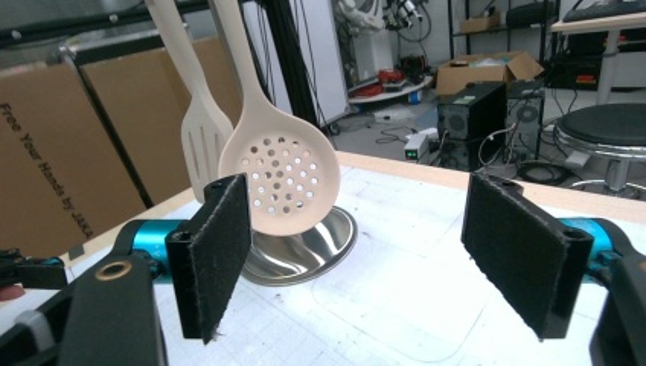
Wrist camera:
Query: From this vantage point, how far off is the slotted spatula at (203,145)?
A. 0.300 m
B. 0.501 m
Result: A.
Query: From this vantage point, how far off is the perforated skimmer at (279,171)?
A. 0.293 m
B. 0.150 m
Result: A.
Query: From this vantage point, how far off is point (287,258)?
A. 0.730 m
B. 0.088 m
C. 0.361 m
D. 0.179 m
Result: C.
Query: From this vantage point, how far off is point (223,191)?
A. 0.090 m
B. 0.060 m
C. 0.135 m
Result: A.
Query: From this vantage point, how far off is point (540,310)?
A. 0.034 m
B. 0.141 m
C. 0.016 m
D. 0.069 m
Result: D.
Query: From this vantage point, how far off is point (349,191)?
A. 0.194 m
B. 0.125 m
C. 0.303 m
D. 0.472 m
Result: D.
